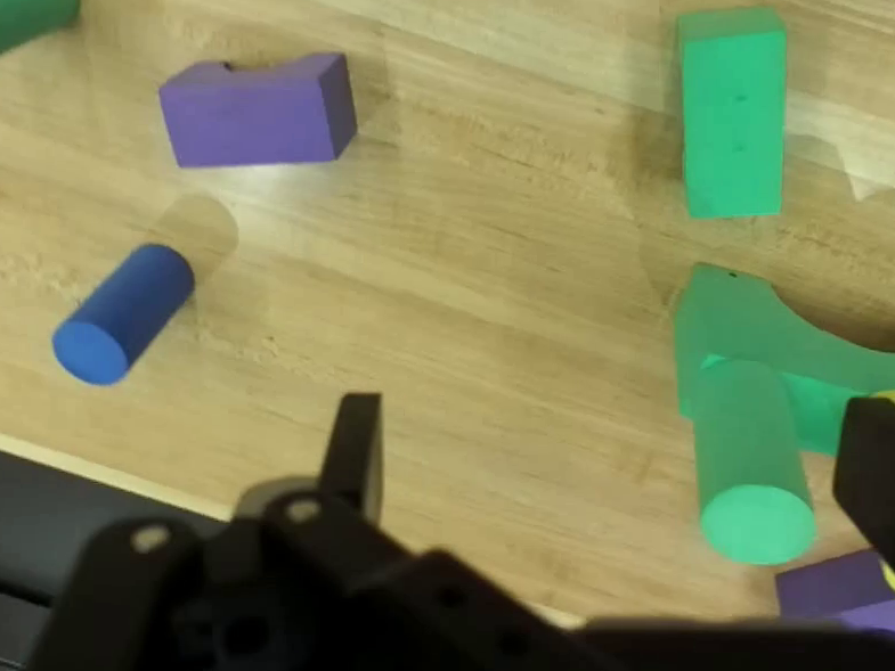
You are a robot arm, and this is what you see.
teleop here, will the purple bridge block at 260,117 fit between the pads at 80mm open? yes
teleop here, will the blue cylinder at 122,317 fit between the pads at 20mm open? no
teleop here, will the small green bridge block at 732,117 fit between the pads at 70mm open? yes
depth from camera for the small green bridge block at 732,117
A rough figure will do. 32cm
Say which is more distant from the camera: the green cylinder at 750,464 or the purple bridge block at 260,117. the purple bridge block
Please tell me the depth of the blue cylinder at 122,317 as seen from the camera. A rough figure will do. 41cm
